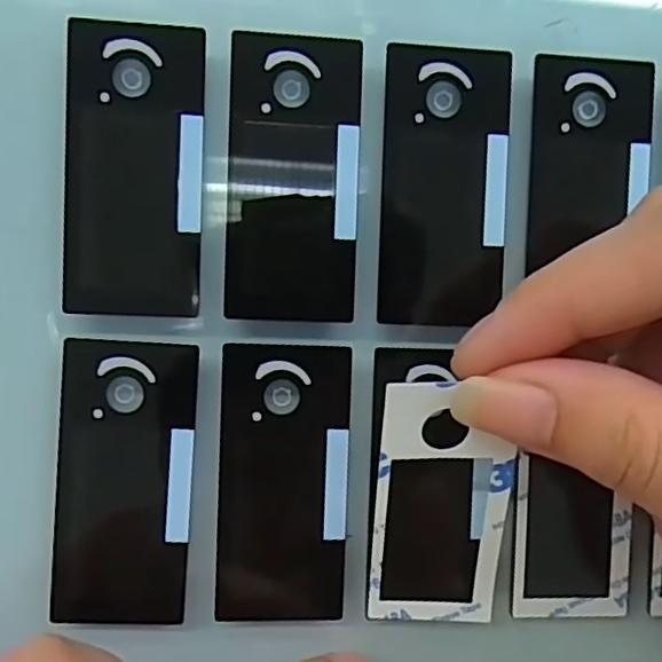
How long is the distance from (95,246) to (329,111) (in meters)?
0.057

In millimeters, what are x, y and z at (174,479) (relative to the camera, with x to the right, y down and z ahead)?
(-33, 31, 146)

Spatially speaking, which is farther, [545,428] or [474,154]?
[474,154]

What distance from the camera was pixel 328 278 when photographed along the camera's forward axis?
0.149 meters

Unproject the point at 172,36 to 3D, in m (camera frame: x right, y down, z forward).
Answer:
(-0.033, -0.061, 0.143)

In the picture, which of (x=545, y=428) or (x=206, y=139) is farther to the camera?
(x=206, y=139)

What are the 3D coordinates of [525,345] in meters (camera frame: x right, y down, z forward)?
(0.034, 0.002, 0.120)

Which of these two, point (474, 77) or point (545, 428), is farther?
point (474, 77)

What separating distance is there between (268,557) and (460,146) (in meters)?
0.099

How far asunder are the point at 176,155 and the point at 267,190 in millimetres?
20

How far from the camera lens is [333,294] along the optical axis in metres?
0.149

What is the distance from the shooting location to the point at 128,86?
0.467 feet

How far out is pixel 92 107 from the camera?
0.463ft

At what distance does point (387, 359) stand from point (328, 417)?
0.018 meters

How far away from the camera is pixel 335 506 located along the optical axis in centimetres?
15.1

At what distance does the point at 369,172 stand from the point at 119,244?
2.15 inches

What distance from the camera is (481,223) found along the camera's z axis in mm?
152

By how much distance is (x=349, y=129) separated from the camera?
0.148 metres

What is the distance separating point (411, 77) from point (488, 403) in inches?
2.85

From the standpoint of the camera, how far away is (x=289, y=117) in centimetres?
14.7

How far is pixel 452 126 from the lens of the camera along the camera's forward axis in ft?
0.494
